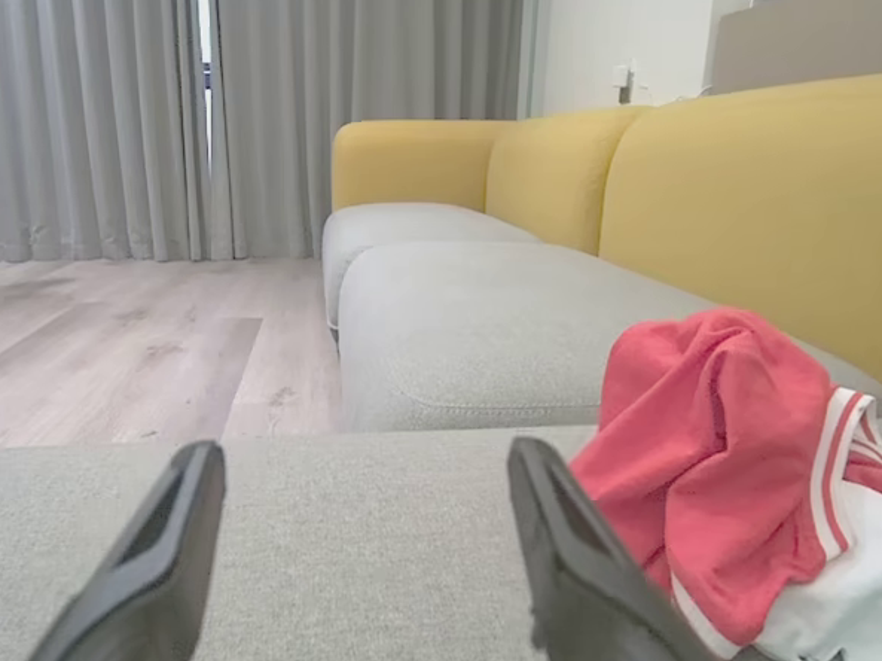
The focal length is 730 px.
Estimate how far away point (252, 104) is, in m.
3.609
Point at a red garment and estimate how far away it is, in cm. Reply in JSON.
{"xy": [728, 444], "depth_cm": 29.1}
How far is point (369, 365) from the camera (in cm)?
91.8
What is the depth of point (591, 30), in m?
2.613
